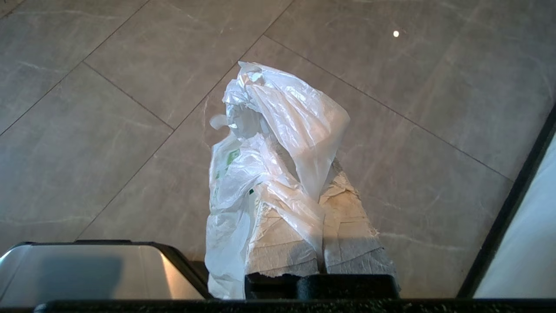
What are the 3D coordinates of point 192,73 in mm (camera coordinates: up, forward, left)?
(252, 847, 258)

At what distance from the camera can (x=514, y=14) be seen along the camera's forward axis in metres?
0.879

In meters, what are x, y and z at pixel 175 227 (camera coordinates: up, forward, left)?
(-0.174, 0.699, 0.256)

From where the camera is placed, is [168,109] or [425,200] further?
[168,109]

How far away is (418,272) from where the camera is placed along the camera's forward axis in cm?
64.5

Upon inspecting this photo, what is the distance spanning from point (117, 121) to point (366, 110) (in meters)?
0.710

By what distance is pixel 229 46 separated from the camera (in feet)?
2.870

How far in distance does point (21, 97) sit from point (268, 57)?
75.9 centimetres

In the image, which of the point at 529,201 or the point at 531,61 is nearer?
the point at 529,201

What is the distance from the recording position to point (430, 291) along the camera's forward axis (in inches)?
24.92

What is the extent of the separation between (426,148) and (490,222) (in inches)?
9.13

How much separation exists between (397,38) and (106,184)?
942 millimetres

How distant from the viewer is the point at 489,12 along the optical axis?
0.884 metres

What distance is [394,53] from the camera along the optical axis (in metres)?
0.845

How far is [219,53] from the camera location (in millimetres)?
868

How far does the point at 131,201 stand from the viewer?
2.380 feet

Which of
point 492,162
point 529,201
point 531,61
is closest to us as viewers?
point 529,201

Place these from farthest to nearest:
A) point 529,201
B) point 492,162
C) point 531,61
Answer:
point 531,61, point 492,162, point 529,201

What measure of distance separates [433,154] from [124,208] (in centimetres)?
81.9

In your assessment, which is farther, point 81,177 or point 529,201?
point 81,177

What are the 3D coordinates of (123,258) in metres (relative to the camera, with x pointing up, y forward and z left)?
(-0.161, 0.445, 0.247)

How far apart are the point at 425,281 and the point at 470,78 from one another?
1.918 feet

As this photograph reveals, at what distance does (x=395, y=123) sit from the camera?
2.524 feet
